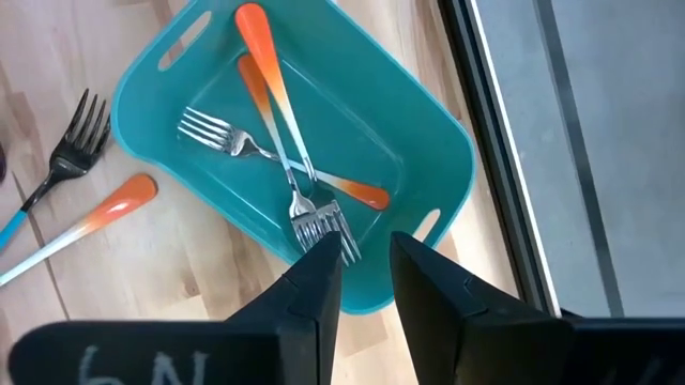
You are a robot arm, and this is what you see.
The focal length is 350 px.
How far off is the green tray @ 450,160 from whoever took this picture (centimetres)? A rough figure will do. 25 centimetres, roughly.
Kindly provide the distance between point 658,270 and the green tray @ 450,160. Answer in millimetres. approx 1990 millimetres
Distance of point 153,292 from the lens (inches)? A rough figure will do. 10 inches, roughly.
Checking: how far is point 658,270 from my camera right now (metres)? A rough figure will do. Maybe 1.61 metres.
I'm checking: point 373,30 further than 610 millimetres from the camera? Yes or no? No.
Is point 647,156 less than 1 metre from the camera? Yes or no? No.
